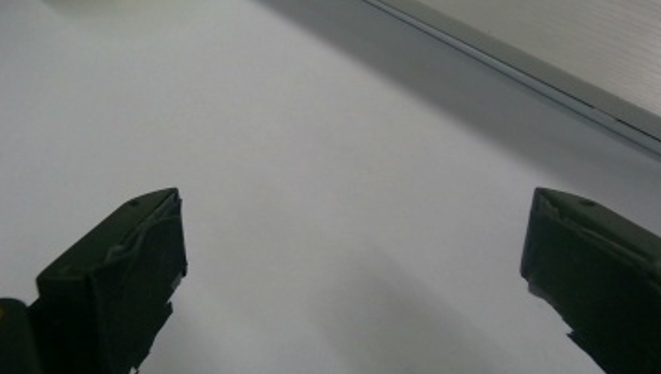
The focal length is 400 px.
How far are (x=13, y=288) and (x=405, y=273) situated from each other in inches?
5.85

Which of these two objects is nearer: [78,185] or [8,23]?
[78,185]

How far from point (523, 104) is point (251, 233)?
13.7cm

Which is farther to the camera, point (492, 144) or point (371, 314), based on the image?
point (492, 144)

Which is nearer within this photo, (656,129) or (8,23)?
(656,129)

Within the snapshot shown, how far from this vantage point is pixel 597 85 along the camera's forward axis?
0.561 ft

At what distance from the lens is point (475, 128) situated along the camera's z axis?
0.593ft

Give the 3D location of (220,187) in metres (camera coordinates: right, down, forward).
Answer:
(-0.047, 0.000, 0.169)

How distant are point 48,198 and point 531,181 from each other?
20.4cm

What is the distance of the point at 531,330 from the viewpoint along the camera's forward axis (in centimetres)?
13.5

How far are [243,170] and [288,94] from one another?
0.047 meters

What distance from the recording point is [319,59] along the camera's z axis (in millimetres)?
208

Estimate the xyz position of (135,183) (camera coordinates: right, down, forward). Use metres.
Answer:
(-0.085, -0.002, 0.171)

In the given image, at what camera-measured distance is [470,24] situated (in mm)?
194

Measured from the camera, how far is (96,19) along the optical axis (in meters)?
0.234

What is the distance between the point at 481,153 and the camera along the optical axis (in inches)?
6.83

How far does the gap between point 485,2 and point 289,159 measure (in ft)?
0.422

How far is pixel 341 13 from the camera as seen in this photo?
0.745ft

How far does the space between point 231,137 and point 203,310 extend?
79mm

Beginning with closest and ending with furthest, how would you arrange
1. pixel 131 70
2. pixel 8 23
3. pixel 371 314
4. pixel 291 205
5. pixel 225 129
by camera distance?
1. pixel 371 314
2. pixel 291 205
3. pixel 225 129
4. pixel 131 70
5. pixel 8 23

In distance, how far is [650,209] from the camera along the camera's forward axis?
15.7cm

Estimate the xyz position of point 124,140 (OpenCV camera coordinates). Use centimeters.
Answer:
(-9.7, -2.2, 18.4)

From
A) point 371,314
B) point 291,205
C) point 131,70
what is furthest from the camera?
point 131,70
